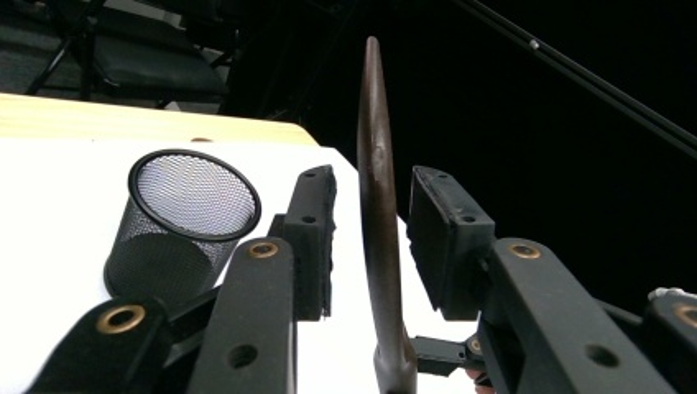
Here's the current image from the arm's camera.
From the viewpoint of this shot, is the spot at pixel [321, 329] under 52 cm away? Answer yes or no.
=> yes
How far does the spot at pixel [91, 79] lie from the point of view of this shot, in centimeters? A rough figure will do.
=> 87 cm
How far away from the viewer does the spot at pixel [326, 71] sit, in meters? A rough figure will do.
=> 1.42 m
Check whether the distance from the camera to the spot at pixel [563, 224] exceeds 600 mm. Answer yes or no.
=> yes
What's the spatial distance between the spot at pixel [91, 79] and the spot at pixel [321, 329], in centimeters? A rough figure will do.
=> 90 cm
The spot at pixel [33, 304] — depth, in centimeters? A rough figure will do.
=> 23 cm
